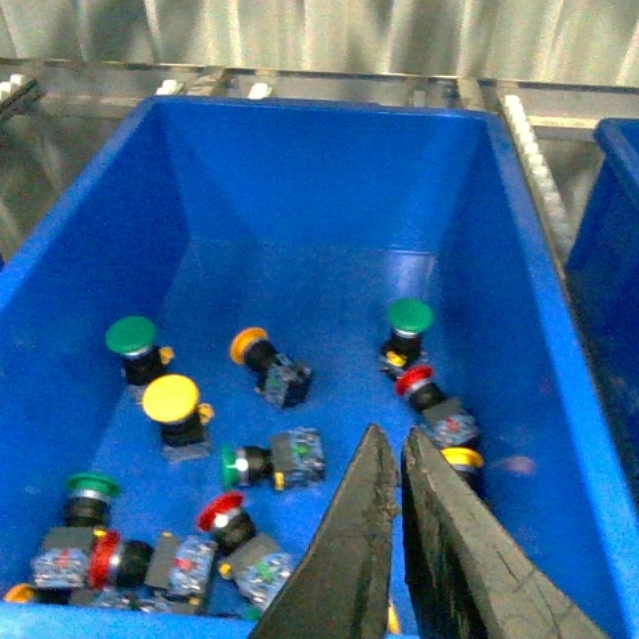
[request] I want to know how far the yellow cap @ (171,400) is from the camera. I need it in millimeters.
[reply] The yellow cap @ (171,400) appears at a camera distance of 393 mm.
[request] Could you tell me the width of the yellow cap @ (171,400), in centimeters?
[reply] To grasp the yellow cap @ (171,400), the gripper must open about 4.0 cm.
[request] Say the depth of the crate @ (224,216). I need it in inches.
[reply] Measured from the camera, the crate @ (224,216) is 24.5 in away.
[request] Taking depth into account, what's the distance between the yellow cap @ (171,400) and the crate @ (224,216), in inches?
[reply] Going straight from the yellow cap @ (171,400) to the crate @ (224,216) covers 11.5 in.
